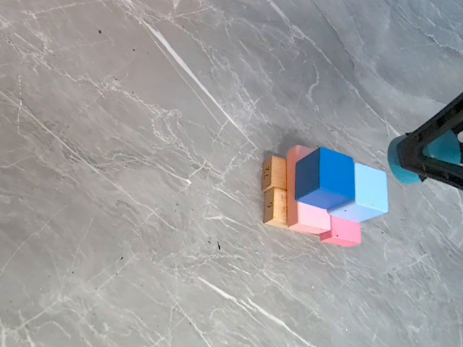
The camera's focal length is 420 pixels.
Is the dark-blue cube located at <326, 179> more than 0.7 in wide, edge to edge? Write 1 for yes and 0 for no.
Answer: 1
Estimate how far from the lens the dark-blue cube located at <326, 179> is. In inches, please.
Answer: around 11.2 in
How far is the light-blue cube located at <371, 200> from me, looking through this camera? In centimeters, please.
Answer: around 29.4 cm
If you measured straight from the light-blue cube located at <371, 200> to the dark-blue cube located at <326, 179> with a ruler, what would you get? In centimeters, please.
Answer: around 3.9 cm
